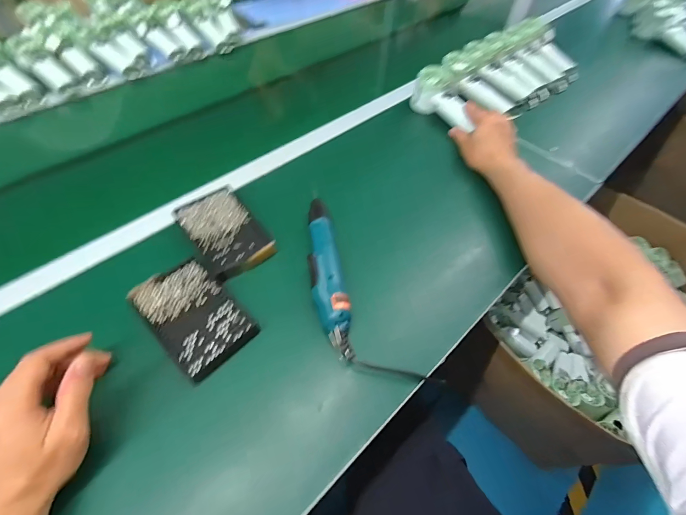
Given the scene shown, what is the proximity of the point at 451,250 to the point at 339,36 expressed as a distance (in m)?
0.962

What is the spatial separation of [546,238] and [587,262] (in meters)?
0.057

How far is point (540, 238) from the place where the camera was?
40.2 cm

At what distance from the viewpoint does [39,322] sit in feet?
1.250

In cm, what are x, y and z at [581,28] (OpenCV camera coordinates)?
(83.8, -80.4, 110.9)

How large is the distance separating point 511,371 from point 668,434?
0.524 meters

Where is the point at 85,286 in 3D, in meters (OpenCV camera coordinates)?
(-0.334, 0.037, 0.410)

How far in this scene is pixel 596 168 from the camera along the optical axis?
0.604 metres

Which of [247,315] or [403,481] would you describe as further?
[403,481]

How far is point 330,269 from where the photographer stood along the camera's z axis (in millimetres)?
397

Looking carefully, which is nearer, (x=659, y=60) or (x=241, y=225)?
(x=241, y=225)

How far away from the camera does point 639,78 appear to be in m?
0.883

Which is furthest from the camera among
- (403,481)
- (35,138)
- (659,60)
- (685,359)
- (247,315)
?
(659,60)

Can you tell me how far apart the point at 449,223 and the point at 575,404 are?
558 millimetres

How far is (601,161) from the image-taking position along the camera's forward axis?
1.993ft

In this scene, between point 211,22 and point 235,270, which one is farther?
point 211,22

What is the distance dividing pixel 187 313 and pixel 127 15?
821 mm

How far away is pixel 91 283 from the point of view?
0.415 metres

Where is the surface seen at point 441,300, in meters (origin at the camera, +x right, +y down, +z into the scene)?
(0.157, 0.068, 0.503)

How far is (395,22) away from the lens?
1151mm

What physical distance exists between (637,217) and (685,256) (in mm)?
160

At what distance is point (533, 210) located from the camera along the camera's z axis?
41.1cm

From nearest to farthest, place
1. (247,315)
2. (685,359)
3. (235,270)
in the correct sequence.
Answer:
(685,359) < (247,315) < (235,270)
